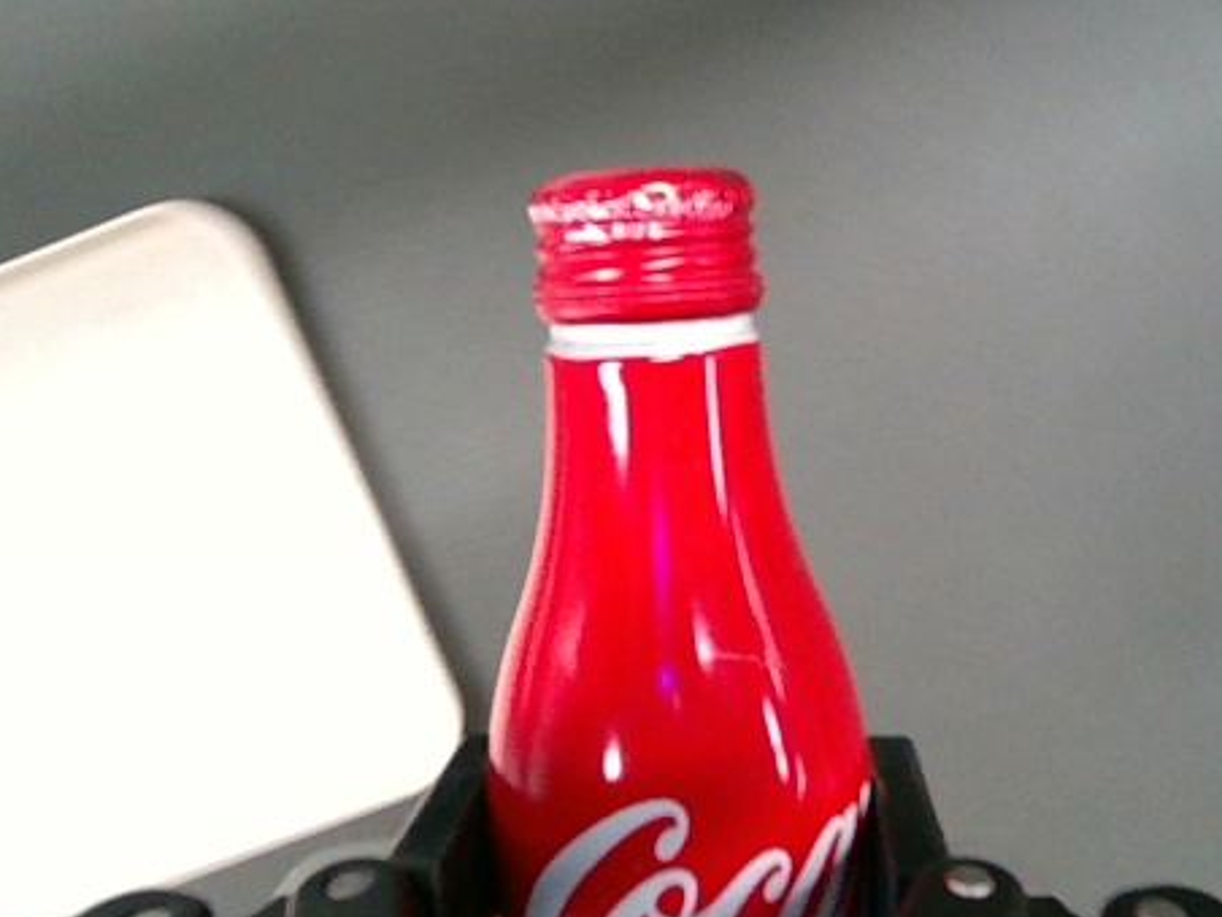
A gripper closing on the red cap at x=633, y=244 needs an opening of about 0.016 m.
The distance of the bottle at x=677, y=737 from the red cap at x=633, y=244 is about 0.053 m.
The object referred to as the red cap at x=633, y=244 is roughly 0.024 m long.
